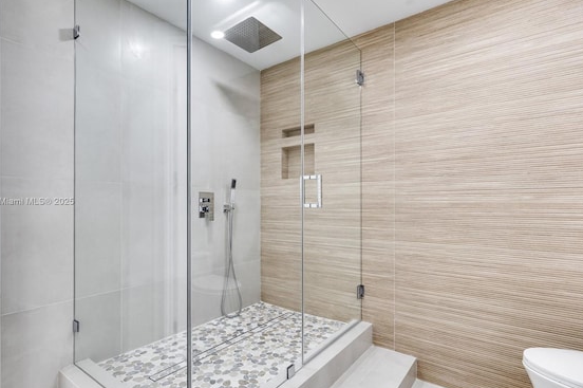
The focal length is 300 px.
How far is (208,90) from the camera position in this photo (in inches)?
46.4

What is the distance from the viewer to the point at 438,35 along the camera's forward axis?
1.85m

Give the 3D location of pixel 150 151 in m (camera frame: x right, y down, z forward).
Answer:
(-0.57, -0.17, 1.19)

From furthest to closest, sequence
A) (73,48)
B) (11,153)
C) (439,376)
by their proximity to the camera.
(439,376) → (73,48) → (11,153)

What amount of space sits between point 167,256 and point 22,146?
793 millimetres

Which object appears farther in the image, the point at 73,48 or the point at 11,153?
the point at 73,48

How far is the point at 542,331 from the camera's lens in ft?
5.03

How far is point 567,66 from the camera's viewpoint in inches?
60.0

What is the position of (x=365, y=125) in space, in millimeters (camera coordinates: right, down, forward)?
(499, -462, 2077)

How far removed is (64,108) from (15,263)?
2.35 ft

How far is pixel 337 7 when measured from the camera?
1825mm

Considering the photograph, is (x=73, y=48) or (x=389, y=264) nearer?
(x=73, y=48)

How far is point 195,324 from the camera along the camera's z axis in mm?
1076

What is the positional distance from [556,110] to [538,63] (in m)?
0.26

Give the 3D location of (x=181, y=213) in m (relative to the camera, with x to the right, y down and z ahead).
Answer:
(-0.41, 0.07, 1.10)

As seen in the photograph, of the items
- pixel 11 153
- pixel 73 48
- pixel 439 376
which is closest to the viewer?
pixel 11 153

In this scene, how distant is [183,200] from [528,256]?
66.6 inches

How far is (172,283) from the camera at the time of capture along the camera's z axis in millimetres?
1124

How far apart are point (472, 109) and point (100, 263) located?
81.1 inches

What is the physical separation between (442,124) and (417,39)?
558 mm

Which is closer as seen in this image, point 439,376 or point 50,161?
point 50,161

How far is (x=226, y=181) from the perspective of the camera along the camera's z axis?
125cm

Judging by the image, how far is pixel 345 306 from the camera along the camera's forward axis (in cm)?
192
